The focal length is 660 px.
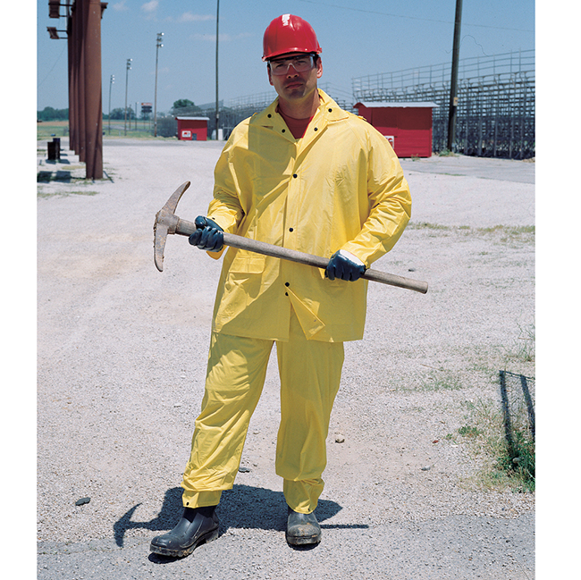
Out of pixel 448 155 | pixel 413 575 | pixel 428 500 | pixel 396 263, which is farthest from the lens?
pixel 448 155

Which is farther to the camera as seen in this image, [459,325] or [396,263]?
[396,263]

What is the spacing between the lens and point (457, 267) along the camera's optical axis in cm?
818

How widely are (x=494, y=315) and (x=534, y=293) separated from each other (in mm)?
951

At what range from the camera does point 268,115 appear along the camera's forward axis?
108 inches

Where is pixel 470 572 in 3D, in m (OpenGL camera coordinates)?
(0.69, -1.09, -2.54)

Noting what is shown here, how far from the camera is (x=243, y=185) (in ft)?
9.15

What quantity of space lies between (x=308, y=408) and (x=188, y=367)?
219 centimetres

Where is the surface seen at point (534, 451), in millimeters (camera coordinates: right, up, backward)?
(1247, -825, -3365)

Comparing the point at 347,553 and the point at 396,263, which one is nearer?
the point at 347,553

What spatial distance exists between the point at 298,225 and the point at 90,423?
1.97 metres

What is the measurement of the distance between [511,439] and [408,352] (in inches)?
65.3

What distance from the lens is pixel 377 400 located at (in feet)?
13.9

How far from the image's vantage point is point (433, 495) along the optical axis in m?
3.12

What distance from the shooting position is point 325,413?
2.80m

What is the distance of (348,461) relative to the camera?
3.48 metres

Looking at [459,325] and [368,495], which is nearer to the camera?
[368,495]

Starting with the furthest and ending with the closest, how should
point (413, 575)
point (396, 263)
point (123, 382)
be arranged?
point (396, 263), point (123, 382), point (413, 575)

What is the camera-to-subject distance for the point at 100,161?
58.5ft

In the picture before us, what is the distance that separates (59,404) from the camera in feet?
13.4

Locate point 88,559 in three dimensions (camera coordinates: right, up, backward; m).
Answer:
(-0.79, -1.06, -2.59)

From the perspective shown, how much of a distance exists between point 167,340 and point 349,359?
1.49 metres

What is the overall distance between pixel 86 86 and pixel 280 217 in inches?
654
